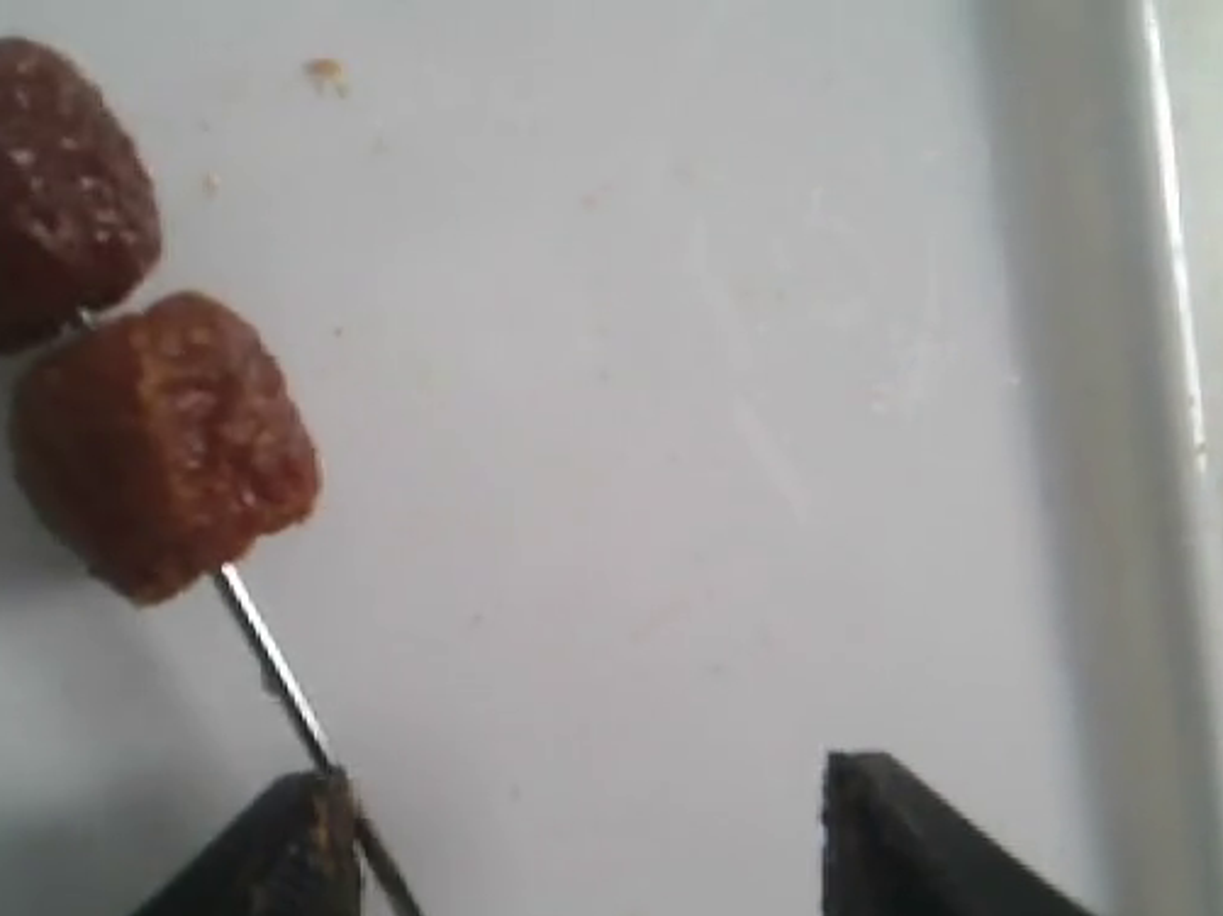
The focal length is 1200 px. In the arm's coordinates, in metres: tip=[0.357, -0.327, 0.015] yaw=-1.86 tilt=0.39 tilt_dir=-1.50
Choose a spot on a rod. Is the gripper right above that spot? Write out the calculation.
Rod: at (283, 690)
Going straight down, the gripper lands at: (505, 754)
Offset right in the image ≈ -0.025 m
Offset up in the image ≈ 0.011 m
Image right, in the arm's axes = (cos(yaw), sin(yaw)) = (cos(-1.86), sin(-1.86)) = (-0.285, -0.958)
Image up, in the arm's axes = (-sin(yaw), cos(yaw)) = (0.958, -0.285)
Move = offset right × image right + offset up × image up = -0.025 × (-0.285, -0.958) + 0.011 × (0.958, -0.285) = (0.018, 0.021) m
New position = tip + move = (0.357, -0.327) + (0.018, 0.021) = (0.375, -0.306) m
Distance to move = √(0.018² + 0.021²) = 0.028 m
Lined up (within 0.02 m)? 0.028 ≥ 0.02, so no
